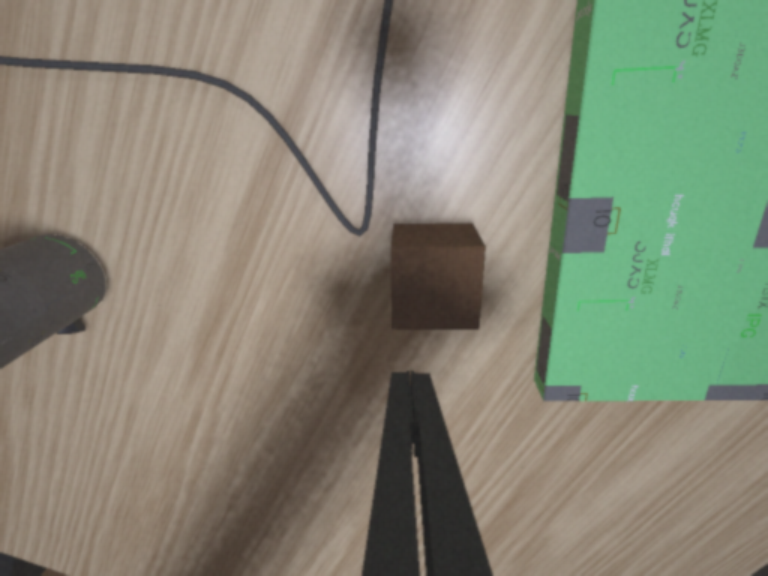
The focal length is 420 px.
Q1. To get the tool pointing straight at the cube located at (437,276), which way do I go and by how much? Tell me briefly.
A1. 0.6 inches right and 1.4 inches up, roughly.

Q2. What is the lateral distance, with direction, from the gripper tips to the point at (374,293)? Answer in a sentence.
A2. It comes to 0.7 inches left.

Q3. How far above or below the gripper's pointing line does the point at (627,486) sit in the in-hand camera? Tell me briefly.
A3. A correction of 5.9 inches down.

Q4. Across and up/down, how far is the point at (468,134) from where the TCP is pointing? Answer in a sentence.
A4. Go 1.3 inches right and 3.9 inches up.

